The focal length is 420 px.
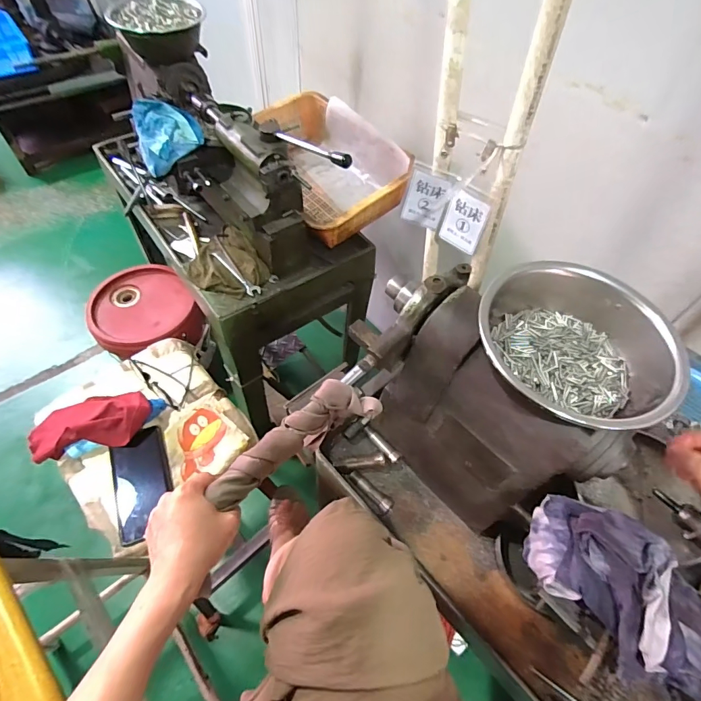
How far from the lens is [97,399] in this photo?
0.665 meters

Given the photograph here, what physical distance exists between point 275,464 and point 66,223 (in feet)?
6.221

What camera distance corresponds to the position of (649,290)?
73.8 cm

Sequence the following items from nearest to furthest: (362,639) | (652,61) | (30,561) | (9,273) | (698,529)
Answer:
(362,639), (698,529), (652,61), (30,561), (9,273)

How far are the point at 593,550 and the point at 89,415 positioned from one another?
0.682 meters

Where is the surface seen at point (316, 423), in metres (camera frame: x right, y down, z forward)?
(-0.037, 0.079, 0.449)

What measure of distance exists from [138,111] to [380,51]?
0.594 metres

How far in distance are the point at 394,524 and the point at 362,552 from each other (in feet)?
0.882

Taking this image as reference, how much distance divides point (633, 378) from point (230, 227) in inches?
29.91

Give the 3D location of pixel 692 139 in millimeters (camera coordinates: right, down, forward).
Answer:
(489, -301, 597)

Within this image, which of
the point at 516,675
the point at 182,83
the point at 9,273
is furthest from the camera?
the point at 9,273

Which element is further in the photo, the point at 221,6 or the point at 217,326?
the point at 221,6

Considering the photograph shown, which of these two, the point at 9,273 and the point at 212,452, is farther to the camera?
the point at 9,273

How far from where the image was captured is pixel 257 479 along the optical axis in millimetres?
420

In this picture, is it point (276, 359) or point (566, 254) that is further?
point (276, 359)

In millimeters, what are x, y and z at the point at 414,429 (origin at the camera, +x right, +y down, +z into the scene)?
(90, 111, 585)

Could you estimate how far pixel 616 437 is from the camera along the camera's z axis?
0.403m

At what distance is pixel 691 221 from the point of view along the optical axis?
646 millimetres

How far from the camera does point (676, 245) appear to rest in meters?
0.677

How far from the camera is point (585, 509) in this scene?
0.406 metres

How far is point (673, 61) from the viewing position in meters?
0.570

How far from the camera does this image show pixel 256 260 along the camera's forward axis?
815 millimetres

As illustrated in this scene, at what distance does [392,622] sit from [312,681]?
7.4cm
